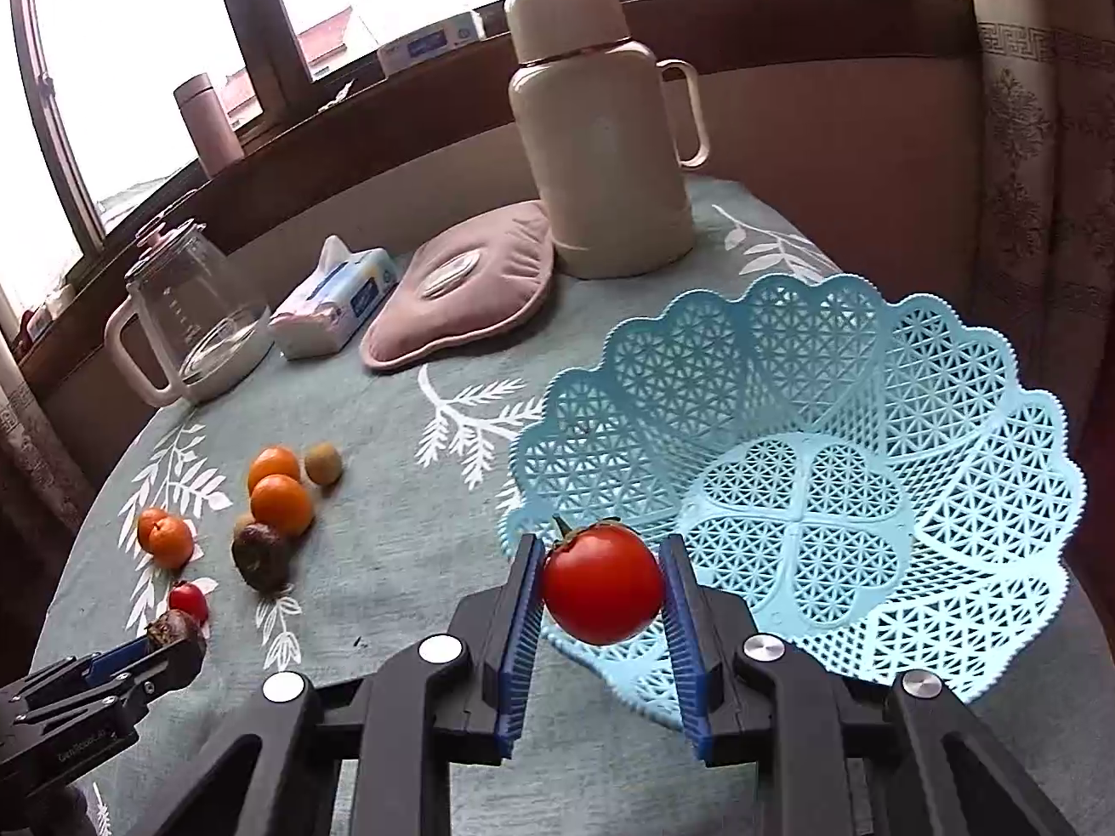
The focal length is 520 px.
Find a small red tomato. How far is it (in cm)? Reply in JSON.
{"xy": [600, 578], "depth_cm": 10.7}
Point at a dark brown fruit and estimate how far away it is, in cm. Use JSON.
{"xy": [260, 552], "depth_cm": 24.7}
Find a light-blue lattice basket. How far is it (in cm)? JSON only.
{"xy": [850, 459], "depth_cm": 22.1}
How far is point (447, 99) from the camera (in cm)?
52.9
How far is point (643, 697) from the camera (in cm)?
12.5
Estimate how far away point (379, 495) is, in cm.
29.2
